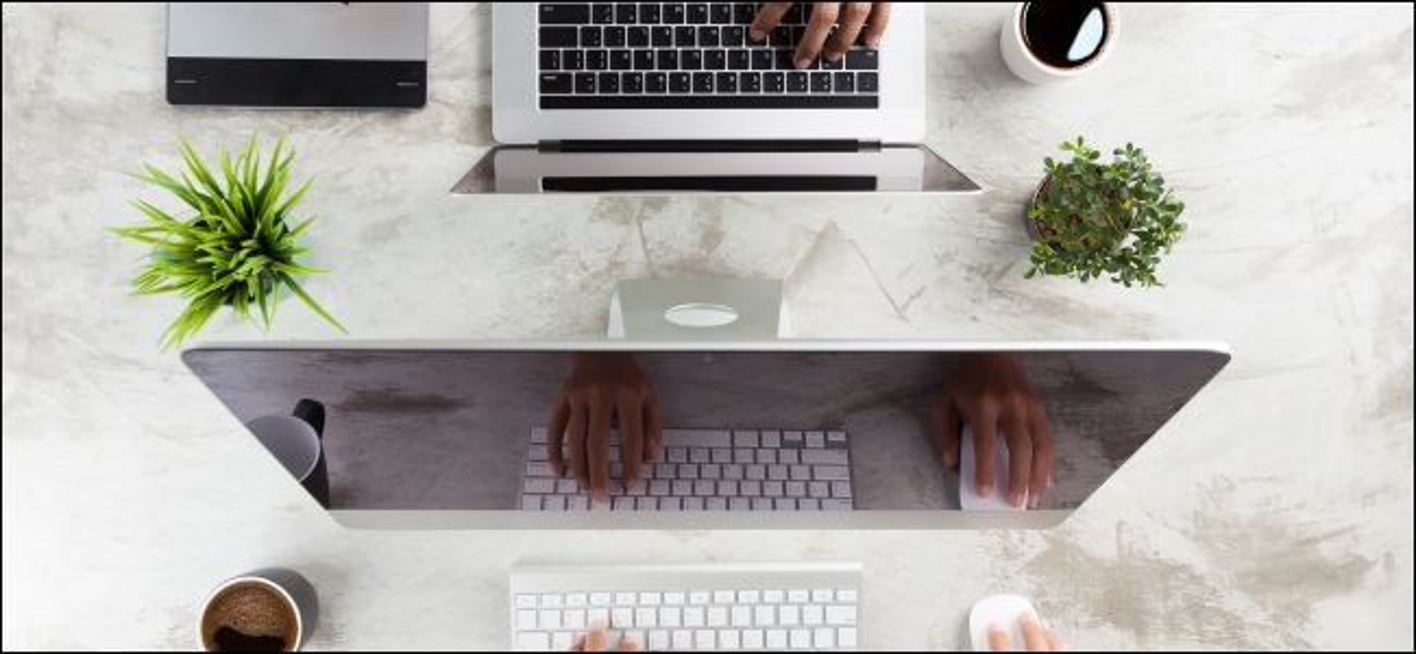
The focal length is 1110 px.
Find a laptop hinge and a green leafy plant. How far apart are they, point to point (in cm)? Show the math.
Laptop hinge: pixel (711, 144), depth ~ 84.2 cm
Green leafy plant: pixel (225, 238), depth ~ 79.4 cm
Gap in the image plane ~ 35.5 cm
Depth gap = 84.2 - 79.4 = 4.8 cm
Straight-line distance = sqrt(gap in the image plane**2 + depth gap**2) = sqrt(35.5**2 + 4.8**2) = 35.8 cm
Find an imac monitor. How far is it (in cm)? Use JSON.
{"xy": [706, 428], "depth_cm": 66.8}
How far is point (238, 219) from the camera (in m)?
0.80
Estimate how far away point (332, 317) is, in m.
0.89
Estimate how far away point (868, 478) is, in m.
0.73
